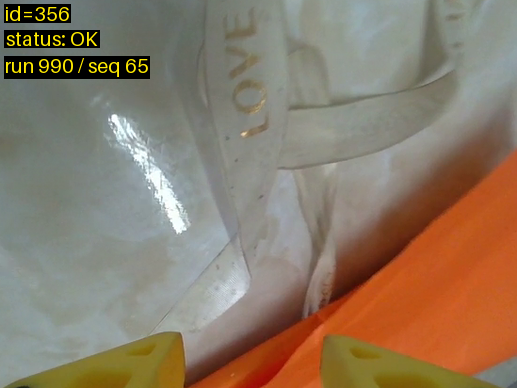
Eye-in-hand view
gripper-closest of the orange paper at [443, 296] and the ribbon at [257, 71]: the ribbon
